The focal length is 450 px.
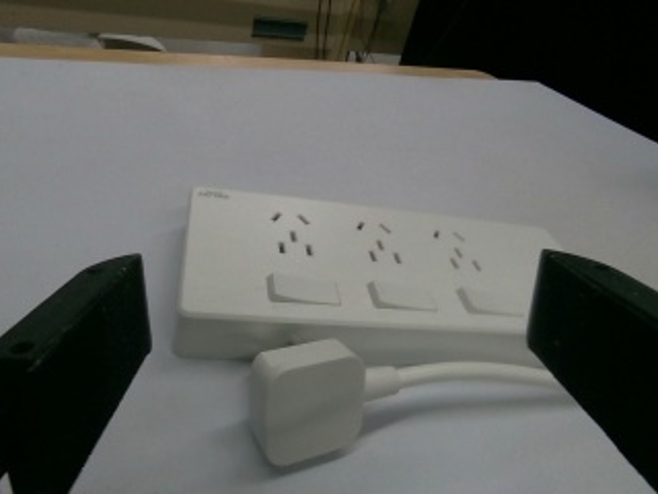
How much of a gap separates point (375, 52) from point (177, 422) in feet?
6.38

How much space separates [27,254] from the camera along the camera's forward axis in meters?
0.19

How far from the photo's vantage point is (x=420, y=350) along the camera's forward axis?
0.638 feet

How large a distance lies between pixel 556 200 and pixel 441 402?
264 mm

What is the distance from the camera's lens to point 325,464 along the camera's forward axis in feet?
0.50

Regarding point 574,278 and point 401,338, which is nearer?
point 574,278

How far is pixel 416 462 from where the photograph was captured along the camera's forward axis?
16.4 centimetres

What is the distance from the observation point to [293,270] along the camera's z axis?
0.19 metres

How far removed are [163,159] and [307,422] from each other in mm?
202

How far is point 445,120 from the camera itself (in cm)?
47.3

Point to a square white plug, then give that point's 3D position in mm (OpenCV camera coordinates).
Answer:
[305, 400], at (-8, 48, 139)

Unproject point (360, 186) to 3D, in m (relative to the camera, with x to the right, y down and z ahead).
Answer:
(0.022, -0.043, 0.317)

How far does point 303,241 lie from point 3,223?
0.466 ft

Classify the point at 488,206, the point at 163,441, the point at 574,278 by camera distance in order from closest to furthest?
1. the point at 574,278
2. the point at 163,441
3. the point at 488,206

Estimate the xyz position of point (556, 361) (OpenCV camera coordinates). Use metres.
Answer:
(0.046, 0.023, 0.095)

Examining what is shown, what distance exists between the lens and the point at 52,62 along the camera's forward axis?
0.35 m

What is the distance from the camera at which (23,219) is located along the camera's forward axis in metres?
0.20

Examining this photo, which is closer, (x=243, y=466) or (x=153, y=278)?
(x=243, y=466)
